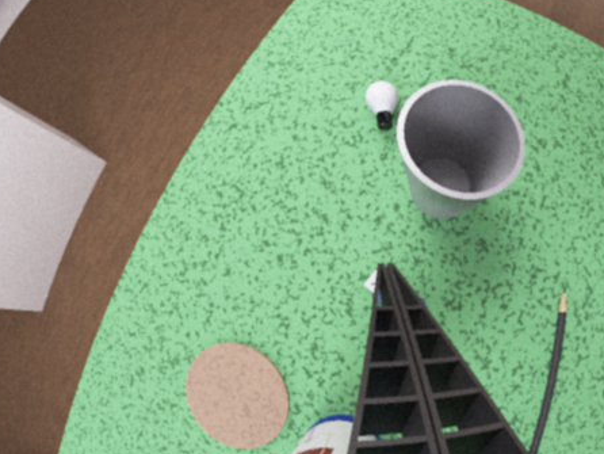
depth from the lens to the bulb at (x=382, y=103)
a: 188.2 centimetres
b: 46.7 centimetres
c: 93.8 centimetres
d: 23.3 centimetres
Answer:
d
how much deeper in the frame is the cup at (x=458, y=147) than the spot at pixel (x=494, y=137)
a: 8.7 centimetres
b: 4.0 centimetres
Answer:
b
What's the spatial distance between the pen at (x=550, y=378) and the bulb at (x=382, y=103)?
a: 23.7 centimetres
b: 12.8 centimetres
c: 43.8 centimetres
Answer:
a
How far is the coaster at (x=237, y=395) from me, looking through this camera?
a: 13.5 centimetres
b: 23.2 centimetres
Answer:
b
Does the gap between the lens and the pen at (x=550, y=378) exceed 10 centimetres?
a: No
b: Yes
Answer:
b
